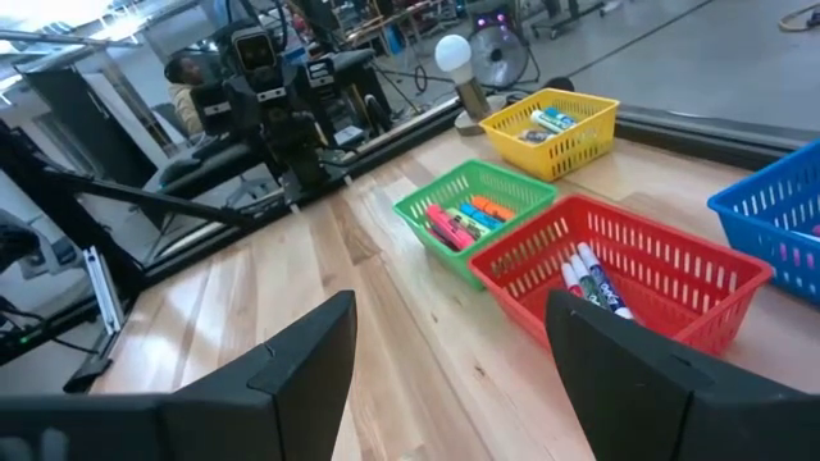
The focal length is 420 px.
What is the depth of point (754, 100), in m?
2.019
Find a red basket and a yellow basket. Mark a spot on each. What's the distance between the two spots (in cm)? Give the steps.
Red basket: pixel (687, 282), depth ≈ 26.8 cm
Yellow basket: pixel (547, 159), depth ≈ 45.9 cm
Offset in the image plane ≈ 11.7 cm
Depth offset = 45.9 − 26.8 = 19.1 cm
Total distance = √(offset in the image plane² + depth offset²) = √(11.7² + 19.1²) = 22.4 cm
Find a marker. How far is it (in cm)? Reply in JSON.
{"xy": [584, 249], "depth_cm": 33.9}
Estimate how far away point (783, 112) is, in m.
1.851
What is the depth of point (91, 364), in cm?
54.8
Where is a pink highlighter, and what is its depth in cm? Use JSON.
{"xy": [454, 232], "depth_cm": 41.1}
